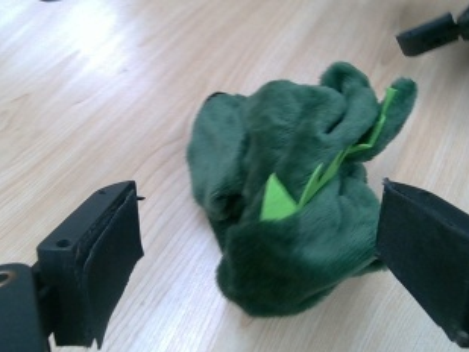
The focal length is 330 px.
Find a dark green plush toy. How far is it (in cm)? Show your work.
Pixel: (284, 140)
Edge pixels: (290, 83), (339, 282)
Size in pixels = √((339 − 290)² + (282 − 83)²) = 205 px
True size ≈ 10.4 cm
Depth = focal length × true size / size in pixels = 330 × 10.4 / 205 = 16.7 cm
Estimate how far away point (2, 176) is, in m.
0.272
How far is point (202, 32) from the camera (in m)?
0.346
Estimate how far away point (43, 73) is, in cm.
32.6
